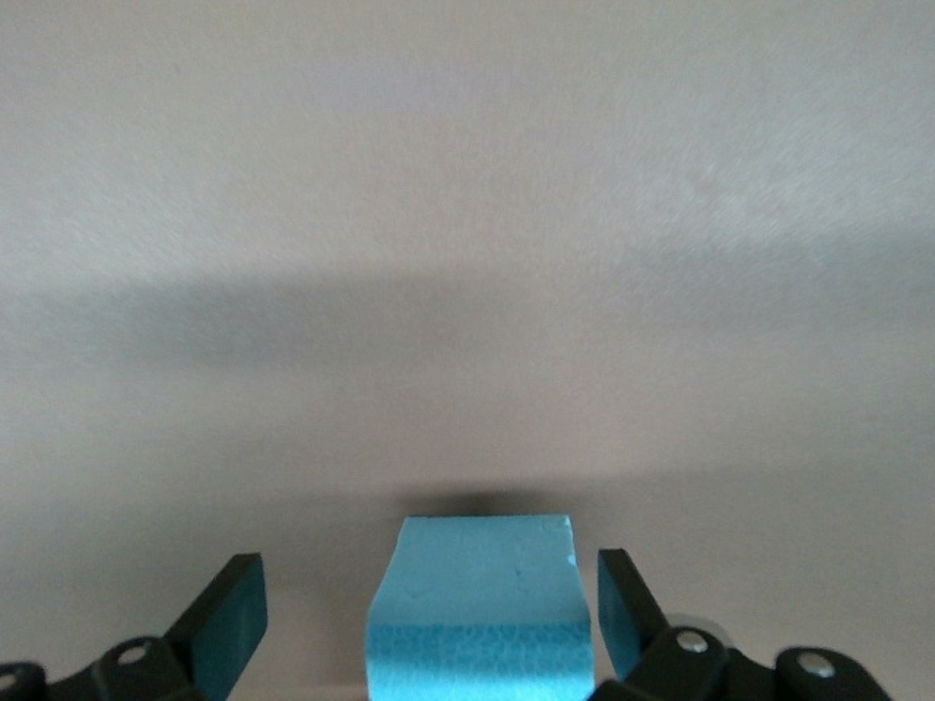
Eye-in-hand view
Hey, is the light blue block located at 481,605 within 0.62 in of your fingertips right now? True or false? False
